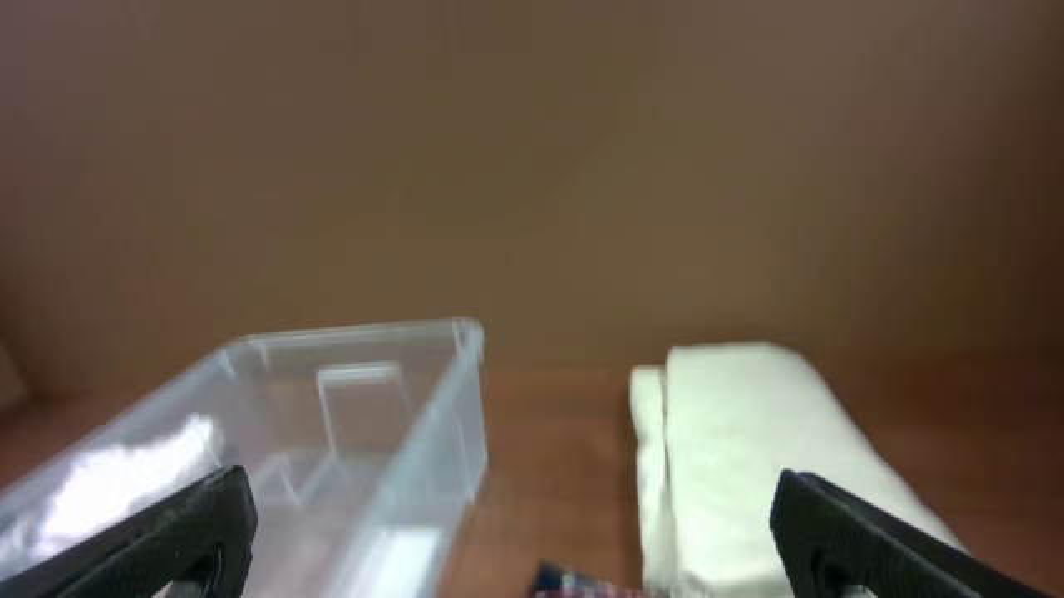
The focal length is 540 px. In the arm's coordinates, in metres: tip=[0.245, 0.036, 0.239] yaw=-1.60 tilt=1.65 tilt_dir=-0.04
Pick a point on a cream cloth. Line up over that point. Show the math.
Cream cloth: pixel (748, 449)
Where the gripper would land: below the picture
Error right in the picture ≈ 0.139 m
Error up in the picture ≈ 0.273 m
Picture right, in the arm's axes = (cos(yaw), sin(yaw)) = (cos(-1.60), sin(-1.60)) = (-0.029, -1.000)
Picture up, in the arm's axes = (-sin(yaw), cos(yaw)) = (1.000, -0.029)
Move = error right × picture right + error up × picture up = 0.139 × (-0.029, -1.000) + 0.273 × (1.000, -0.029) = (0.269, -0.147) m
New position = tip + move = (0.245, 0.036) + (0.269, -0.147) = (0.514, -0.111) m
Distance to move = √(0.269² + (-0.147)²) = 0.307 m
Lined up before moving (within 0.02 m)? 0.307 ≥ 0.02, so no
